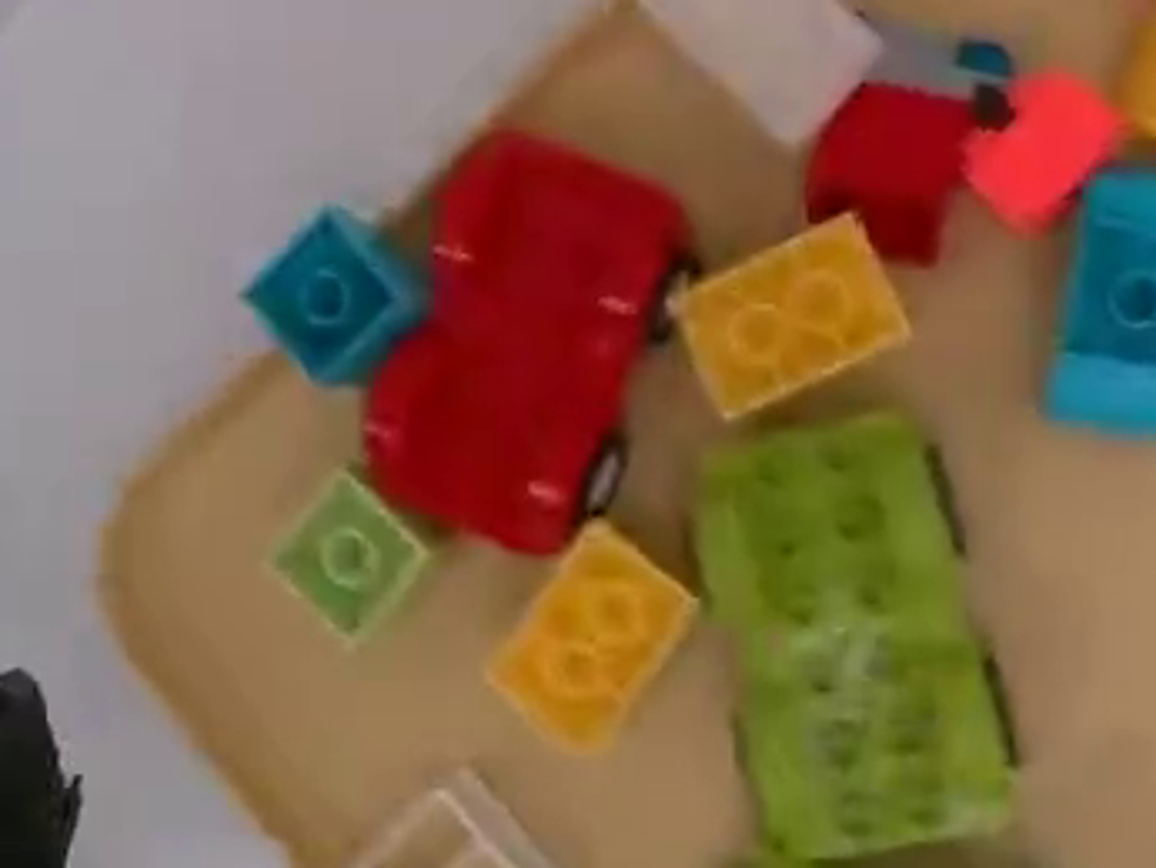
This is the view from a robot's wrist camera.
What is the longest measurement of the red car at pixel column 526, row 335? Report lengths in millimeters. Number only.
Answer: 97
What's the minimum gripper opening that fits around the red car at pixel column 526, row 335? Report lengths in millimeters. Number only.
Answer: 52
Quick check: how far is the tray at pixel column 1134, row 609 from the green car at pixel column 846, row 629? Report lengths in millimeters. Number only.
Answer: 70
camera to the tray distance pls
Report lengths in millimeters. Number only.
Answer: 307
Find the distance between the red car at pixel column 526, row 335 and the camera. Report lengths in millimeters. Number only.
Answer: 314
For this image, determine the depth of the blue block. Report lengths in millimeters. Number only.
Answer: 294
